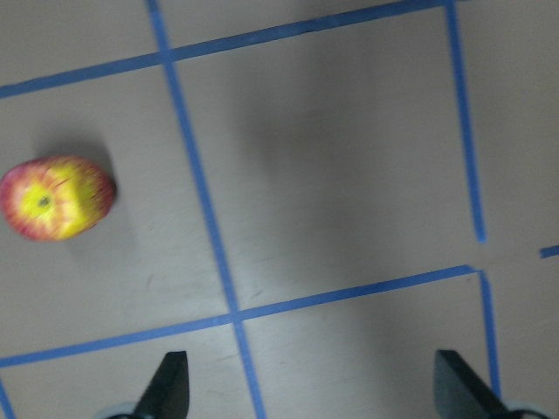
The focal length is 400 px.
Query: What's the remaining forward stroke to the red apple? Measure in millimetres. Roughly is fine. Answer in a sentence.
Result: To be level with the red apple, the gripper must still advance 144mm.
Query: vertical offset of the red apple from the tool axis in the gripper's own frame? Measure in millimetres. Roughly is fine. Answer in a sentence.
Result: Measured in the wrist cam image, the red apple's vertical distance from the end effector's aim line is 53mm up.
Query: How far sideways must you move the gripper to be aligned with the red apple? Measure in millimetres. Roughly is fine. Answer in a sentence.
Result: The lateral offset of the red apple from the gripper fingertips is 180mm left.
